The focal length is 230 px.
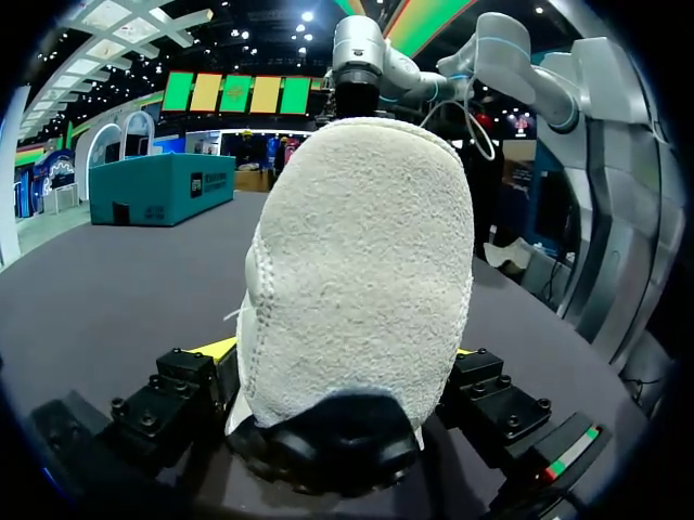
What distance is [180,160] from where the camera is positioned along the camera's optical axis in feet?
1.08

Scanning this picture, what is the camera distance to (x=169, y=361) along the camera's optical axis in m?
0.06

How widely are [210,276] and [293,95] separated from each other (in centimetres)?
564.2

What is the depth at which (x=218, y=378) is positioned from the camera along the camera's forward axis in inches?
2.62

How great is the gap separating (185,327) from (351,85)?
1.123 ft

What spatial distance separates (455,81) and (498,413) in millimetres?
787

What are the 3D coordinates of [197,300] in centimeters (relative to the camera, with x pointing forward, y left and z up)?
(17.1, 12.3, -3.6)

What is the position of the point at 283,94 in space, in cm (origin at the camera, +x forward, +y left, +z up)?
(420.1, 128.7, 381.0)

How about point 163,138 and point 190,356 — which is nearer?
point 190,356

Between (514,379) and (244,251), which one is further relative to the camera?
(244,251)

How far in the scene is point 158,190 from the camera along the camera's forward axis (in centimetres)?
31.4

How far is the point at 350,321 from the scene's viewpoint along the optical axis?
5.0 cm

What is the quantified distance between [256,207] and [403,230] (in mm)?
602

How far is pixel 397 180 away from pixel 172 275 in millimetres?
245

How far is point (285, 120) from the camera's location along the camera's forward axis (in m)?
4.49

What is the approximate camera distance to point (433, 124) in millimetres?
2099

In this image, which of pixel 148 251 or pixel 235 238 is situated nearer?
pixel 148 251

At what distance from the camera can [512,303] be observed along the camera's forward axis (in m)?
0.24

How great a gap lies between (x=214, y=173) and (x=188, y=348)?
517mm

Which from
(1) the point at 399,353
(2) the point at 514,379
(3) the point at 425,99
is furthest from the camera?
(3) the point at 425,99

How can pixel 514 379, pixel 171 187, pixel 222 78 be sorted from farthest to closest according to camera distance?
1. pixel 222 78
2. pixel 171 187
3. pixel 514 379

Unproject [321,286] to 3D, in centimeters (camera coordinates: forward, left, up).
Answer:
(5.1, 0.4, -0.6)

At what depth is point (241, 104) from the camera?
406.8 centimetres
